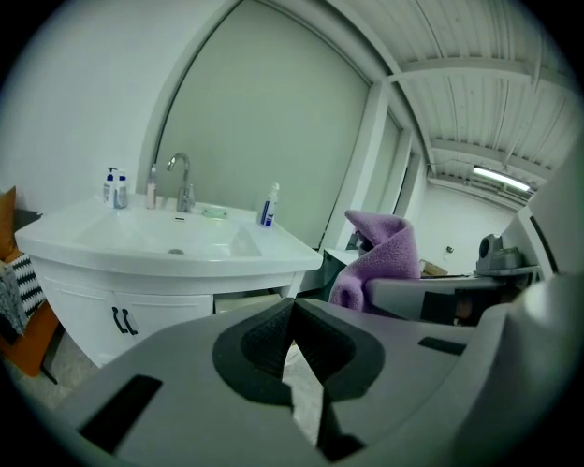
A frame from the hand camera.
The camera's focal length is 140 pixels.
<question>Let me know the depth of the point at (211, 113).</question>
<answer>Around 0.60 m.</answer>
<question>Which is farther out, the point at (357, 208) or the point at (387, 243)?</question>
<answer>The point at (357, 208).</answer>
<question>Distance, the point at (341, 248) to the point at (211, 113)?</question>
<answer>Around 1.60 m.</answer>
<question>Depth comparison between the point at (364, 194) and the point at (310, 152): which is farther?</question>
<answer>The point at (364, 194).</answer>
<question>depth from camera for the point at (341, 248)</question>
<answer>Around 1.50 m.</answer>
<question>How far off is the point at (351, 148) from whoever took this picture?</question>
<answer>Around 1.27 m.</answer>
